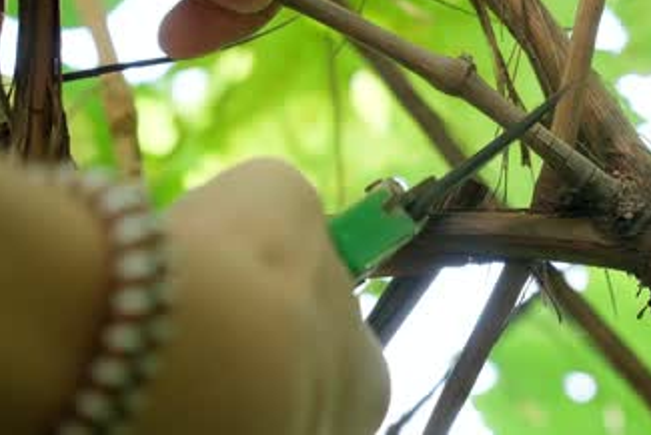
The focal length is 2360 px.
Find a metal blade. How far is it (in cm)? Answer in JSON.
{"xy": [473, 163], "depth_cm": 73.1}
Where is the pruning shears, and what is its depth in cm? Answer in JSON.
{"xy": [409, 205], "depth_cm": 72.0}
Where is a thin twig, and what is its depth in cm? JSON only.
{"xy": [455, 87], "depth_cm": 77.4}
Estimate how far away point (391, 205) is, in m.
0.71
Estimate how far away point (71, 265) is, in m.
0.56
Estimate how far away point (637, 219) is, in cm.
78.0
